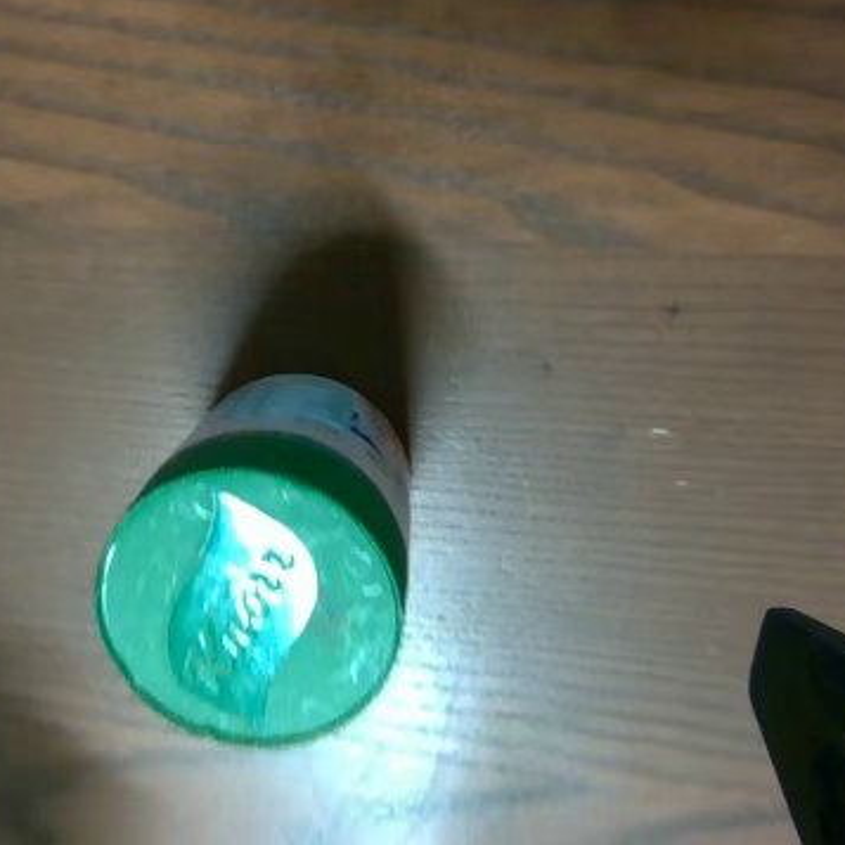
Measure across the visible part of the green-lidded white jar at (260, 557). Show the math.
Real size ≈ 6.3 cm
Opposite edges: (106, 550), (407, 565)
Size in pixels = √((407 − 106)² + (565 − 550)²) = 301 px
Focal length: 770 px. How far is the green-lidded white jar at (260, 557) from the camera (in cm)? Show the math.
Depth = focal length × real size / size in pixels = 770 × 6.3 / 301 = 16.1 cm
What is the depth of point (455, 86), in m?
0.21
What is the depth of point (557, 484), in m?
0.23
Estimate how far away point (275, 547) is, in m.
0.16
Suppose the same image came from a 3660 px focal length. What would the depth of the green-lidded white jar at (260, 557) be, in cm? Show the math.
Depth = focal length × real size / size in pixels = 3660 × 6.3 / 301 = 76.6 cm
